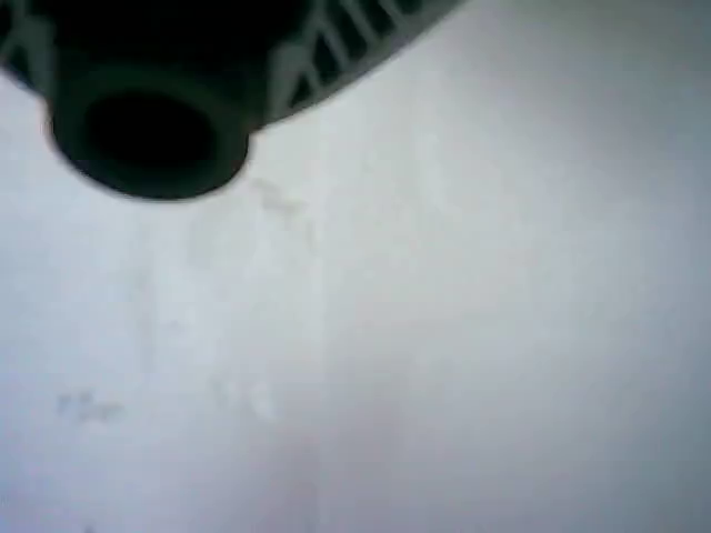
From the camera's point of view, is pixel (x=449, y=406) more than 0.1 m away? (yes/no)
Yes
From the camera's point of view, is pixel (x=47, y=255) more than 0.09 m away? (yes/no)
Yes
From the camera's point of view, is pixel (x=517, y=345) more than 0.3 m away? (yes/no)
No
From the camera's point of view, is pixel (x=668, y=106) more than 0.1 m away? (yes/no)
Yes
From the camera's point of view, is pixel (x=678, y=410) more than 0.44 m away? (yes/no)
No
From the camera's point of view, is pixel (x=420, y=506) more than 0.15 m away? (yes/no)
Yes
